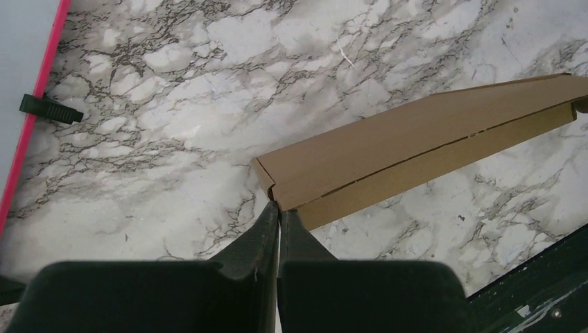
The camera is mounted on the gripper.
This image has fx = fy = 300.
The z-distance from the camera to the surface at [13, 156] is 0.219m.
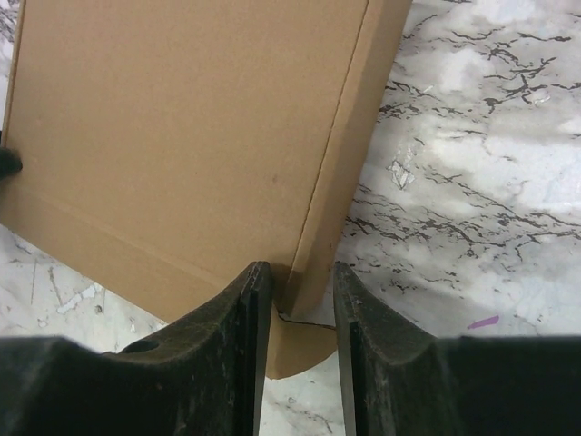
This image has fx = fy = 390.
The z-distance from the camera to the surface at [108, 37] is 0.187m.
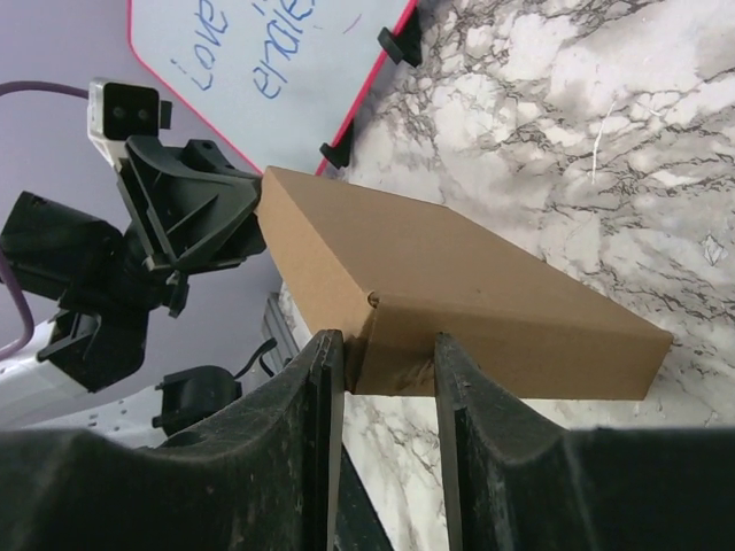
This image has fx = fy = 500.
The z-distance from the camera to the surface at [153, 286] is 0.416m.
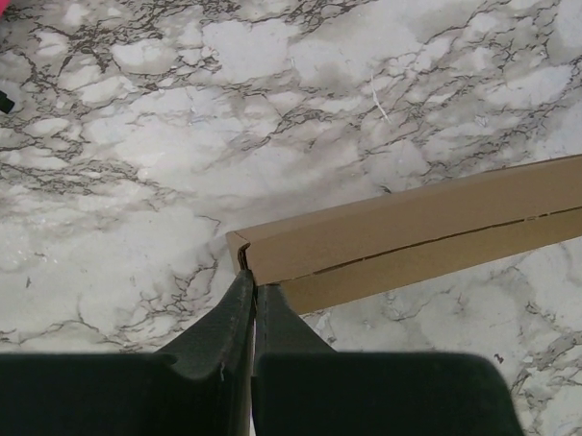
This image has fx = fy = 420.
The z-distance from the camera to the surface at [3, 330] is 0.257m.
